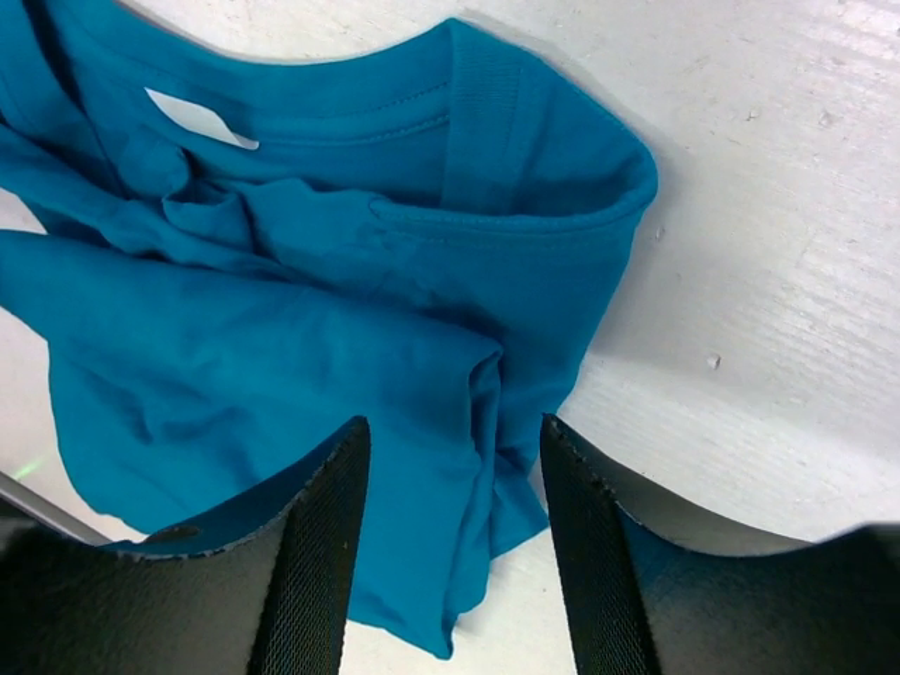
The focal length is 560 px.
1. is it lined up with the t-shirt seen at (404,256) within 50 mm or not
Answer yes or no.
yes
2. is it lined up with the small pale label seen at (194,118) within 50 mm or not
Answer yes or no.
no
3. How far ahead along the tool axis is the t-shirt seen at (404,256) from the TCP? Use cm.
about 3.8 cm
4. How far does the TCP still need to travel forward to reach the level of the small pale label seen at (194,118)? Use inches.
about 3.4 in
